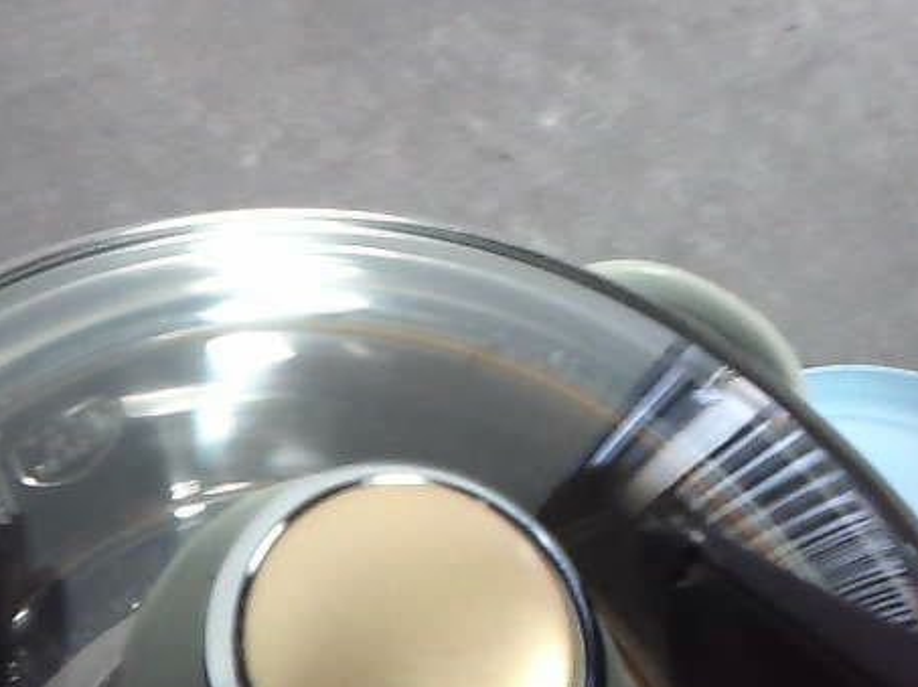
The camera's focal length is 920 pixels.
(1) The lid @ x=29, y=442 — depth? Give it in mm. Number only.
Solution: 195
(2) The lid @ x=29, y=442 sideways from the fingers: how far? Give it in mm. Number only. Count right as positive.
Solution: -65
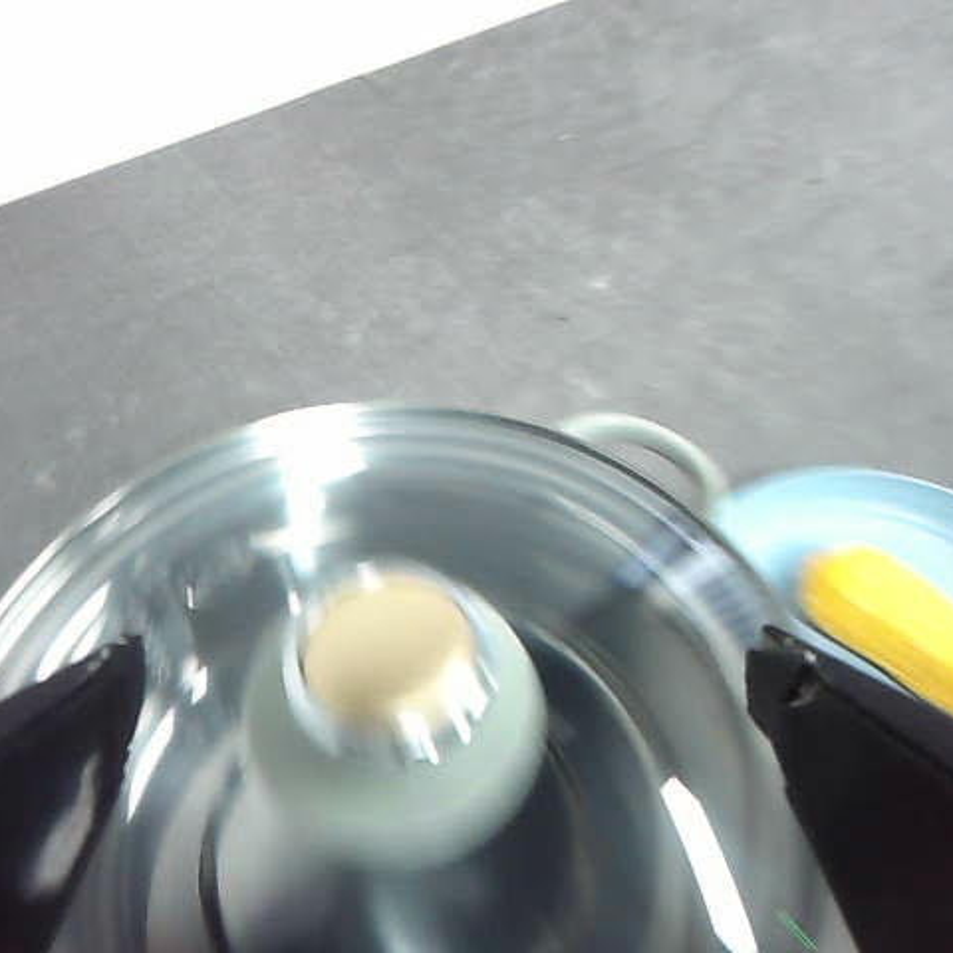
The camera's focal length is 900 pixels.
(3) The yellow corn — depth? Give it in mm. Number only.
Solution: 386
(4) The lid @ x=656, y=838 sideways from the fingers: how far? Give it in mm. Number only. Positive means right.
Solution: +70
